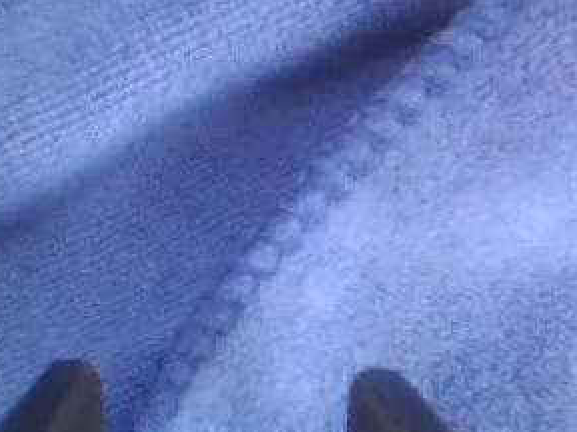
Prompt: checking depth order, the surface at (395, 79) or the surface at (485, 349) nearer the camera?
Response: surface at (395, 79)

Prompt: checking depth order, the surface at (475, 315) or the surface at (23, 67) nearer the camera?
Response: surface at (23, 67)

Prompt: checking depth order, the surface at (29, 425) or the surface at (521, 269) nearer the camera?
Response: surface at (29, 425)

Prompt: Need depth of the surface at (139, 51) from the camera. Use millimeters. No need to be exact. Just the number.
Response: 127

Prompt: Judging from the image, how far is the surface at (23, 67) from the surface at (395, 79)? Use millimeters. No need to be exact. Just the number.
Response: 49

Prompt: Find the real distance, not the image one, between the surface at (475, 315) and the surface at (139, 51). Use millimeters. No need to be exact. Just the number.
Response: 64

